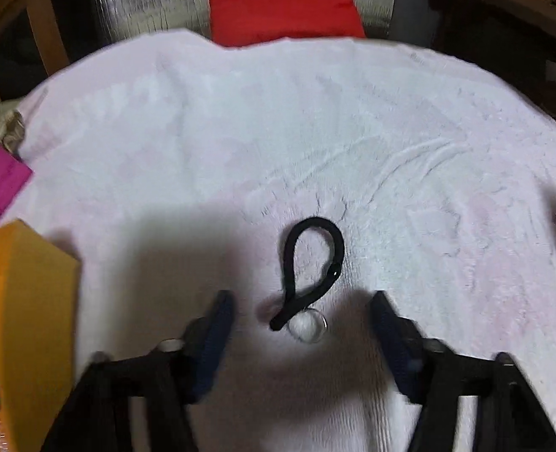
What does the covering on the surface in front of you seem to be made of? Thin, wrinkled fabric or plastic sheeting.
the depth at the spot at (300, 128)? (in mm) Approximately 211 mm.
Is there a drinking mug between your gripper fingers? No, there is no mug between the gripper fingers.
Which would the camera see as farther away: the point at (171, 241) or the point at (255, 444)? It's the point at (171, 241).
Would you say the point at (491, 190) lies more than 330 mm from where the camera is? Reply YES or NO. NO
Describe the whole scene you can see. A pale, wrinkled covering is spread over a surface, with a small dark looped item and a thin ring at its end lying near the middle. Two dark gripper fingers reach in from the bottom of the view. A yellow-orange object and a bit of pink are at the left edge, and something red is at the far side.
How far from the camera would you say the point at (341, 337) is? (in mm) 116 mm or so.
